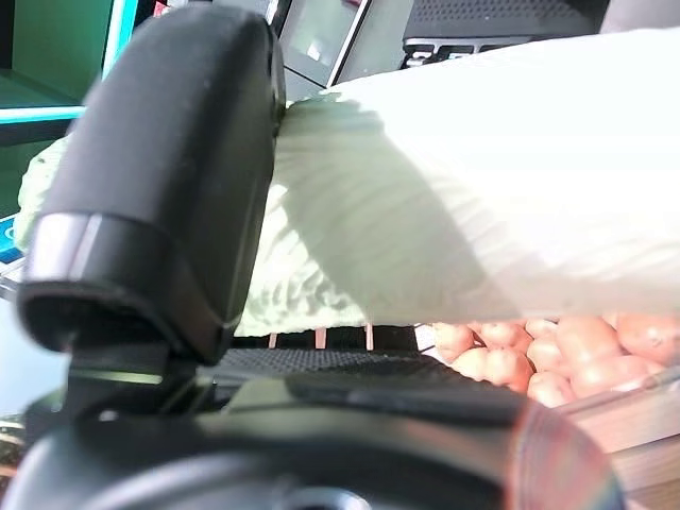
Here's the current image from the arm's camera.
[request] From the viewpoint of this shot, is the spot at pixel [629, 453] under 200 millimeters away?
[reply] no
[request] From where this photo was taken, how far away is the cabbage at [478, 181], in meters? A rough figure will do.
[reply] about 0.08 meters
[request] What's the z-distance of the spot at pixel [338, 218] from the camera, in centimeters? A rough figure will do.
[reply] about 9 centimeters
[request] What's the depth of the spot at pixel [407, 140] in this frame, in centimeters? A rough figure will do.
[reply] about 9 centimeters
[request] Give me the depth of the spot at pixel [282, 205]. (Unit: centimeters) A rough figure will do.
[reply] about 9 centimeters
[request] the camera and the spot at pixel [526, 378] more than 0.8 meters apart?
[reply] no
